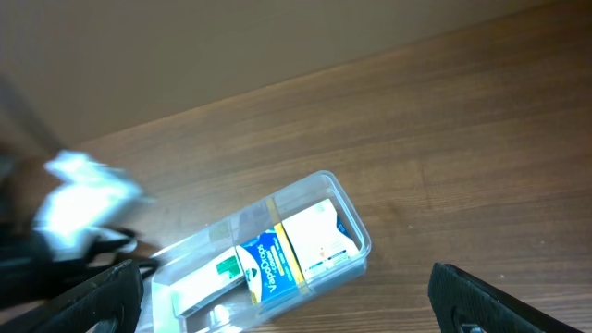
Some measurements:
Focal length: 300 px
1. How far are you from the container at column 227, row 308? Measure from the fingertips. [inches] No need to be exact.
~14 in.
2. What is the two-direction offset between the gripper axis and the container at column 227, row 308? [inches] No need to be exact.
4 in to the left / 11 in down.
